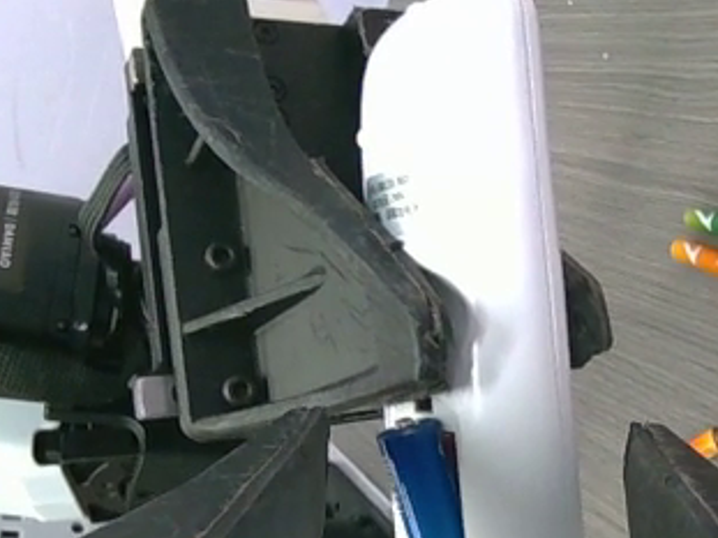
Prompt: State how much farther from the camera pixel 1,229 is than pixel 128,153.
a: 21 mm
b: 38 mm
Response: b

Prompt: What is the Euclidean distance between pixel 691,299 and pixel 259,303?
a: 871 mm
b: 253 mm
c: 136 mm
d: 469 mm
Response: b

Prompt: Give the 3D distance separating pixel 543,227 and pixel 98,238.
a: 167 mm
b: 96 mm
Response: a

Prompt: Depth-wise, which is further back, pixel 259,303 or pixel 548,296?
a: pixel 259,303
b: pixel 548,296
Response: a

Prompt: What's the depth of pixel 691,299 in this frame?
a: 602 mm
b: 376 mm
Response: b

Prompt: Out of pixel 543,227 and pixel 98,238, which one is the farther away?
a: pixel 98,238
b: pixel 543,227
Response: a

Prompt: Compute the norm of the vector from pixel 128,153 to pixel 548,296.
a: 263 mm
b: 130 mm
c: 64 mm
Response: b

